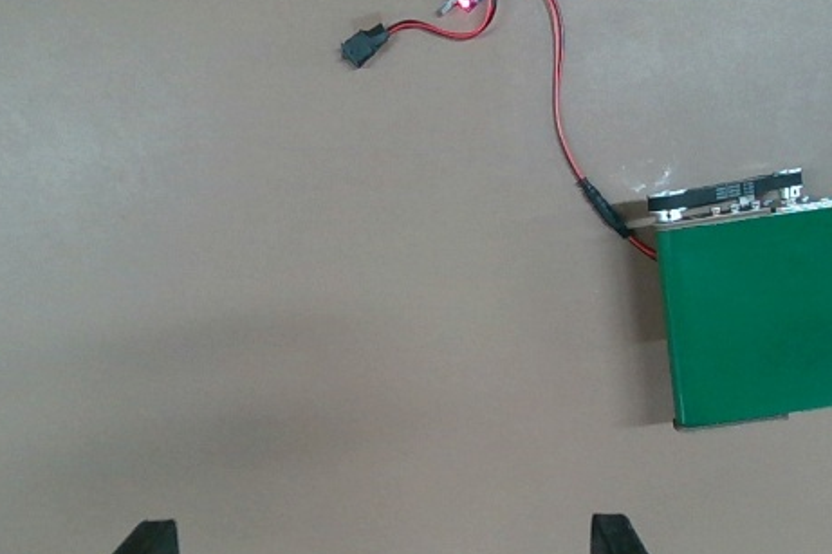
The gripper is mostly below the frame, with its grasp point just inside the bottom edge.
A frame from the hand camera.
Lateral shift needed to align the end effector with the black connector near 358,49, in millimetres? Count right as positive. -49
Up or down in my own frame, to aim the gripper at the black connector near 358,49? up
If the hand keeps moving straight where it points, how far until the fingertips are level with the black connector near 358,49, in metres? 0.395
